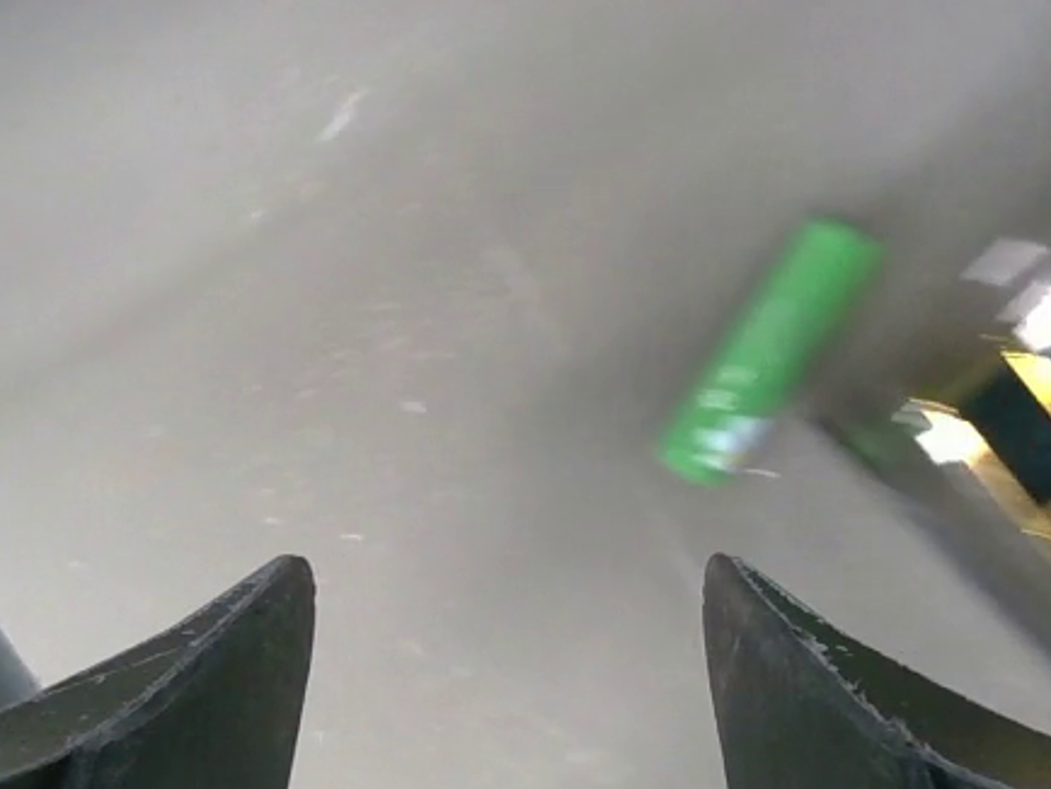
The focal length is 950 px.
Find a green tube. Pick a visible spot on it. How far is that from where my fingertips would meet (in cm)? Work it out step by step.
Where the fingertips would meet: at (508, 577), depth ≈ 14.9 cm
Green tube: at (826, 269), depth ≈ 22.0 cm
Ahead = object depth - fingertip depth = 22.0 - 14.9 = 7.1 cm
Right of the fingertips ≈ 7.2 cm
Down from the fingertips ≈ -6.2 cm
Distance = √(ahead² + right² + down²) = √(7.1² + 7.2² + (-6.2)²) = 11.9 cm
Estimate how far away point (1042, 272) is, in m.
0.230
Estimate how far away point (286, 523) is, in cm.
26.2
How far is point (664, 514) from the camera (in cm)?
25.1
